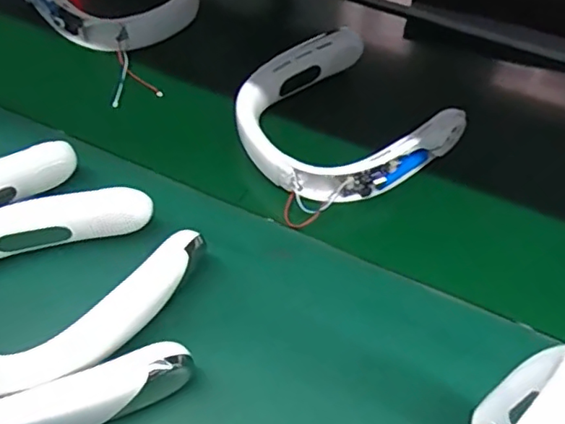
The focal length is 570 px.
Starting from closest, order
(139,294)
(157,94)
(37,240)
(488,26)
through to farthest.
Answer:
1. (139,294)
2. (37,240)
3. (157,94)
4. (488,26)

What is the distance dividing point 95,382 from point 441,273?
324 mm

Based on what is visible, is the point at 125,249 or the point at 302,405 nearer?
the point at 302,405

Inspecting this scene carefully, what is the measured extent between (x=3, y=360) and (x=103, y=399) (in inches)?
2.95

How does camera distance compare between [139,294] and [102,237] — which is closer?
[139,294]

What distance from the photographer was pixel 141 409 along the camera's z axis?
420 millimetres

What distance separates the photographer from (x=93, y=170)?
0.560 meters

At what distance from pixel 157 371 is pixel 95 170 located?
9.50 inches

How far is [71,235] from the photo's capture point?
1.599ft

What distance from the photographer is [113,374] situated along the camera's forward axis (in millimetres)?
393

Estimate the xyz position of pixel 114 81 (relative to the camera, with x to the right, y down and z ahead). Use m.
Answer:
(-0.188, -0.146, 0.642)

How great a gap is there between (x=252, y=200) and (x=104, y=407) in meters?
0.252

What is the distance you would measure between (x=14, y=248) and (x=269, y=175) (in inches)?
9.39

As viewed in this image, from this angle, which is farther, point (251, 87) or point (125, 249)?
point (251, 87)

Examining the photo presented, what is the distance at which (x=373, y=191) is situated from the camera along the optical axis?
22.06 inches

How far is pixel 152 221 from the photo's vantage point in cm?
51.4

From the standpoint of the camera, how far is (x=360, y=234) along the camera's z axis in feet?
1.826

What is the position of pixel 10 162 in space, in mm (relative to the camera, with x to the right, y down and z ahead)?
(-229, -42, 483)

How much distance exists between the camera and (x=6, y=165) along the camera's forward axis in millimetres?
482

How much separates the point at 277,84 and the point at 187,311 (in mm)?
274

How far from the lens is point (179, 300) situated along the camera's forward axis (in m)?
0.472

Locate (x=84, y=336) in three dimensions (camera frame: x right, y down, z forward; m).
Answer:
(-0.140, 0.088, 0.406)

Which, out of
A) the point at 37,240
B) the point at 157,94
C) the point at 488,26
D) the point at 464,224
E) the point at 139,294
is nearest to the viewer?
the point at 139,294
